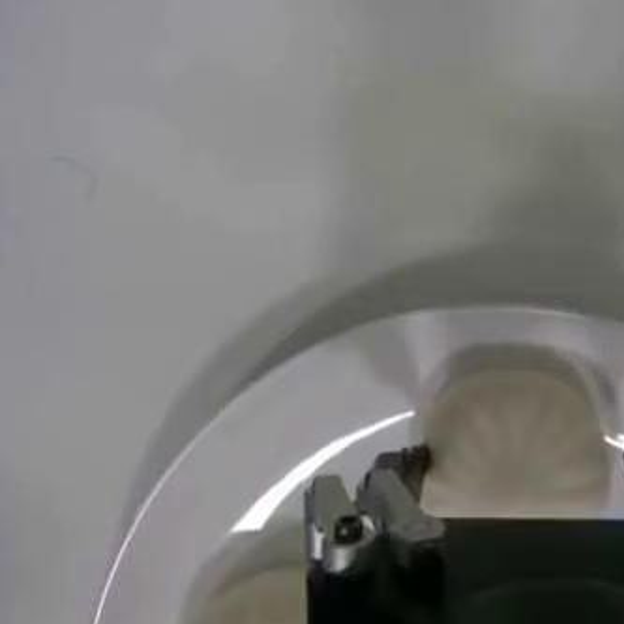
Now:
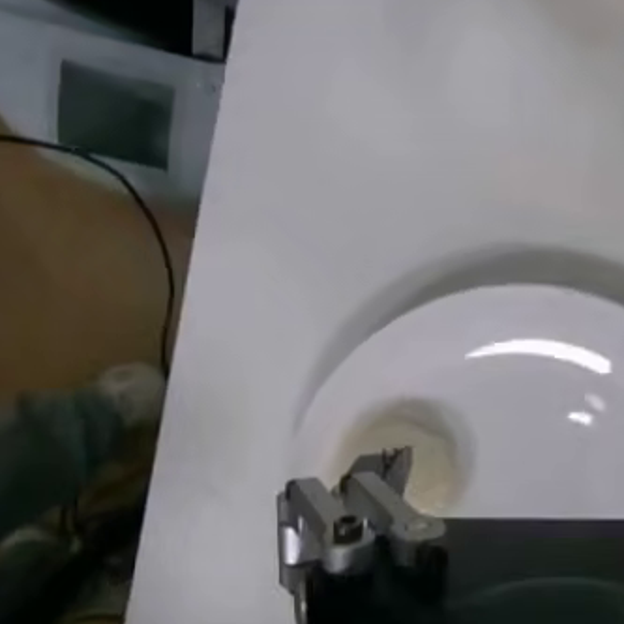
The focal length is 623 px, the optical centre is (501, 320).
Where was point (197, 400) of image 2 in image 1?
out of view
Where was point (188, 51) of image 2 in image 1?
hidden
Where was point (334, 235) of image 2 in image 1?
[133, 282]
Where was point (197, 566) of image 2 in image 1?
out of view
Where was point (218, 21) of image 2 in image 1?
hidden
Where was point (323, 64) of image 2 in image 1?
[74, 22]
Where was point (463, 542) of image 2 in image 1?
on the gripper
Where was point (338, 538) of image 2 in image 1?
on the gripper
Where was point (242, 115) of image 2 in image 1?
out of view
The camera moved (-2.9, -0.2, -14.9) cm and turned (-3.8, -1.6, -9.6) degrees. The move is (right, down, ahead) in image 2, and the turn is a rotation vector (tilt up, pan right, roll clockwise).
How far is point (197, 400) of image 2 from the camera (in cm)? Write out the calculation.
In image 1: out of view, so can't triangulate
Estimated depth ≈ 41.3 cm
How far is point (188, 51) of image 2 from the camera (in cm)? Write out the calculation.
In image 1: hidden, so can't triangulate
Estimated depth ≈ 84.9 cm
